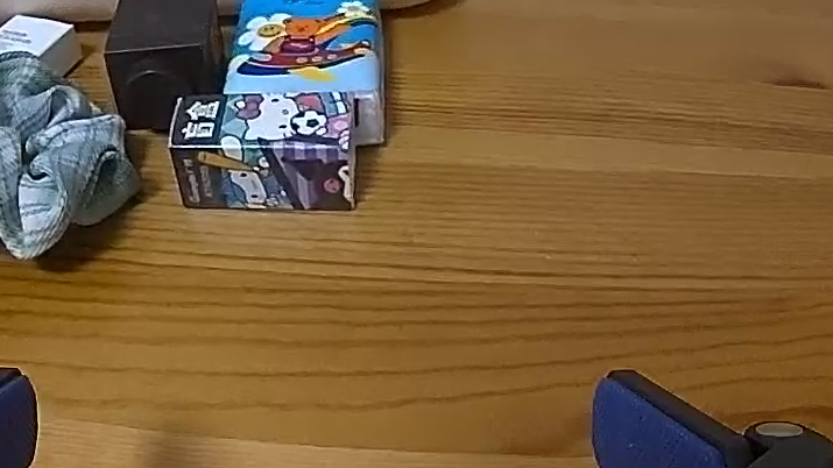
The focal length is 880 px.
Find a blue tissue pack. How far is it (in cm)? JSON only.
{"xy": [309, 47], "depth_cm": 27.1}
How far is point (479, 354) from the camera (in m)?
0.209
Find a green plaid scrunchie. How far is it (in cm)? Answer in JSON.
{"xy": [0, 163], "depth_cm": 22.3}
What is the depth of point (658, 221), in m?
0.236
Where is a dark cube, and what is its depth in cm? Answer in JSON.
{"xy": [163, 52], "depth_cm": 26.1}
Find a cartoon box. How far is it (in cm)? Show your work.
Position in the image: (268, 163)
Edges: (170, 152), (355, 152)
Apparent span = 355 - 170 = 185 px
Physical span ≈ 5.1 cm
Distance = focal length * physical span / apparent span = 880 * 5.1 / 185 = 24.3 cm
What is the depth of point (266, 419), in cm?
19.9
